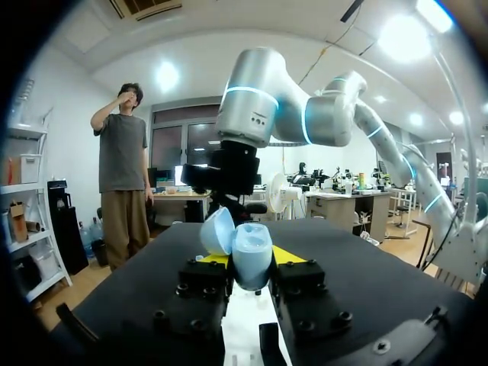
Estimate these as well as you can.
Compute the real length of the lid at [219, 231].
3.0 centimeters.
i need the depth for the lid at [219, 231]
9.6 centimeters.
